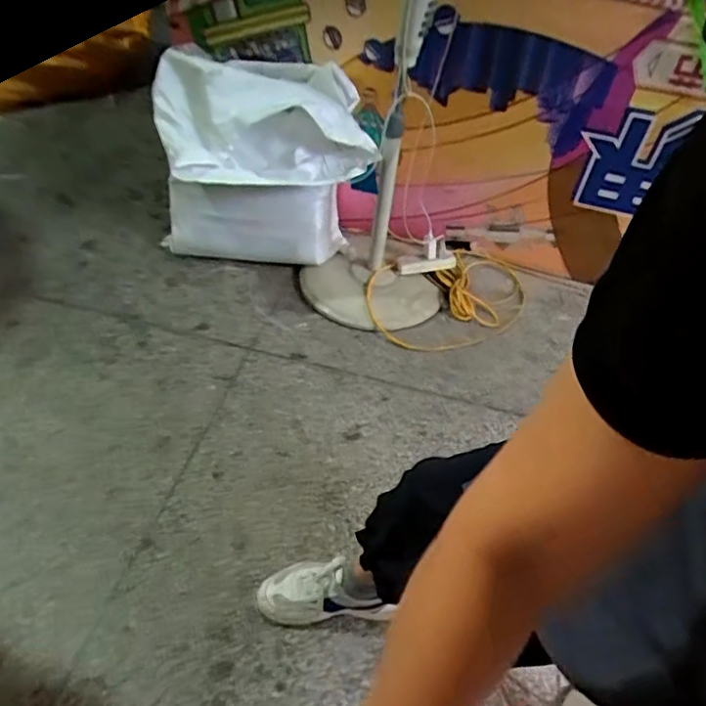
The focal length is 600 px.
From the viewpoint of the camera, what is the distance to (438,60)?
1.28 meters

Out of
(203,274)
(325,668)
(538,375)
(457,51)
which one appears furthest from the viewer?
(203,274)

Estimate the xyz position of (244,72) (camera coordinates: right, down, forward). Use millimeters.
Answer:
(-241, -624, 1336)

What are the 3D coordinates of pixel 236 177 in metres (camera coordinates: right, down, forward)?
(-0.255, -0.383, 1.306)

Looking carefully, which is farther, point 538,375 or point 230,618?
point 538,375

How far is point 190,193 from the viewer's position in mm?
1486

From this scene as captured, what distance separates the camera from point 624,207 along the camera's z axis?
1455 millimetres

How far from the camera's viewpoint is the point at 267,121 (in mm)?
1272

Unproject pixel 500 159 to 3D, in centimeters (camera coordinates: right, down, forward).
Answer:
(36.1, -47.3, 146.9)

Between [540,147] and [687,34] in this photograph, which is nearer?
[687,34]

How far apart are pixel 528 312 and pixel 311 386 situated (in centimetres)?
63.3

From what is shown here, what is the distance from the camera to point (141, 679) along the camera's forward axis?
35.43 inches

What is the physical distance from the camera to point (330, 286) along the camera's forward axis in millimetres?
1527

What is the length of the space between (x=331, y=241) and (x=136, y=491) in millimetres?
795

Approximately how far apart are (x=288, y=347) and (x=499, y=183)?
677mm

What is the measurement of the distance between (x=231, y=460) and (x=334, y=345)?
395 mm

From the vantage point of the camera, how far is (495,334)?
152.3 centimetres

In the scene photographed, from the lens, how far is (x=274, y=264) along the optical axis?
1.58 meters

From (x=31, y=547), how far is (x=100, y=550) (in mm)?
115

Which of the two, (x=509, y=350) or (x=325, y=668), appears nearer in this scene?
(x=325, y=668)

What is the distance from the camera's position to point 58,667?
898mm

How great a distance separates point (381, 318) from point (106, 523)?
2.548 feet

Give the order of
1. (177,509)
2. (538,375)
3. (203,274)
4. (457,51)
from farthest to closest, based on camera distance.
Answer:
(203,274)
(538,375)
(457,51)
(177,509)
